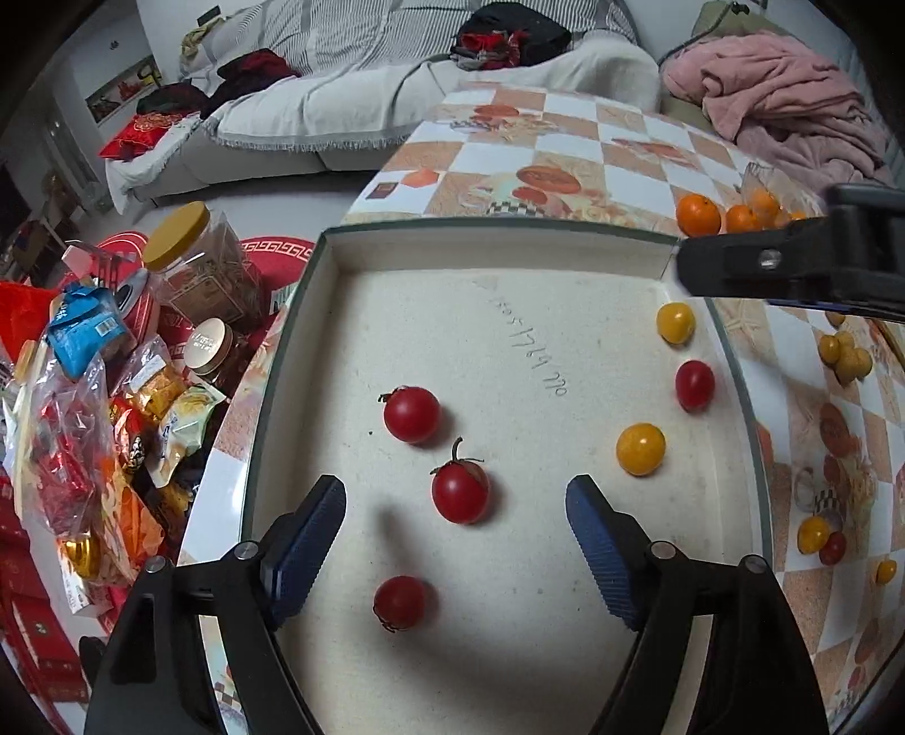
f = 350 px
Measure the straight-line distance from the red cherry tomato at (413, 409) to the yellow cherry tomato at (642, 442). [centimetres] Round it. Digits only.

9

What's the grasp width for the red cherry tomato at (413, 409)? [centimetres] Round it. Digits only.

2

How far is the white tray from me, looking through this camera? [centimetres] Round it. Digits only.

11

